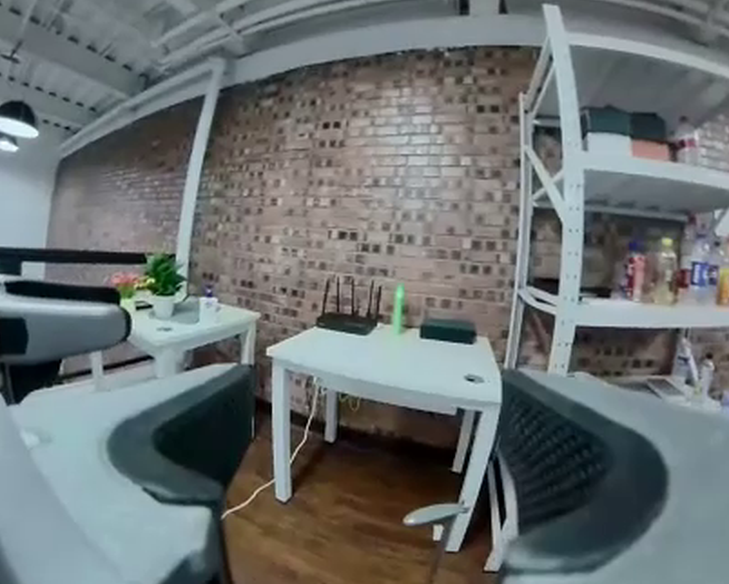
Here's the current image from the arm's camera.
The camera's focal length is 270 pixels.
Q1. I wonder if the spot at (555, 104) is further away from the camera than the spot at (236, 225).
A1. no

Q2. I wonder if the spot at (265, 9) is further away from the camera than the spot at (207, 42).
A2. no

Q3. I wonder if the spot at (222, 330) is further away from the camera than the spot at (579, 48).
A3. yes

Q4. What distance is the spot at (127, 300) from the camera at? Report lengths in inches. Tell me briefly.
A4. The depth is 39.9 in.

